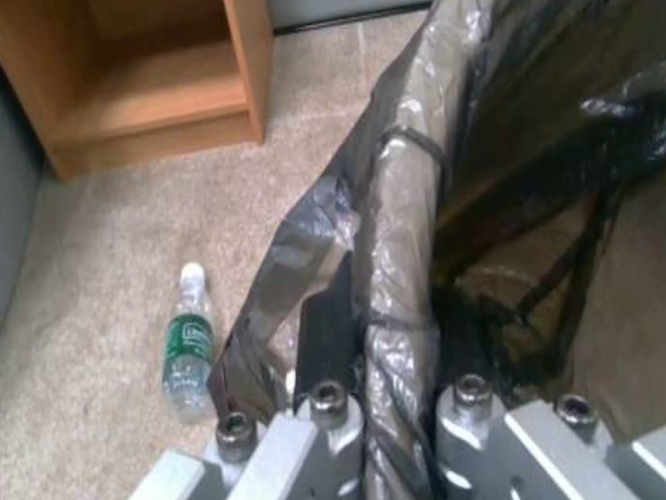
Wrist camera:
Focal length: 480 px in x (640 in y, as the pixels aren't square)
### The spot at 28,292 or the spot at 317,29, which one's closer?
The spot at 28,292.

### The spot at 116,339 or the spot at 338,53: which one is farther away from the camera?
The spot at 338,53.

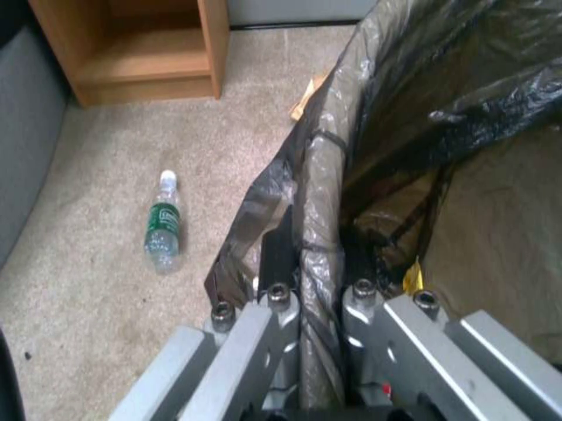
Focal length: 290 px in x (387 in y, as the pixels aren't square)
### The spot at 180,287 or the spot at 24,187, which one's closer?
The spot at 180,287.

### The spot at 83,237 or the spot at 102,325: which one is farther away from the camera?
The spot at 83,237.

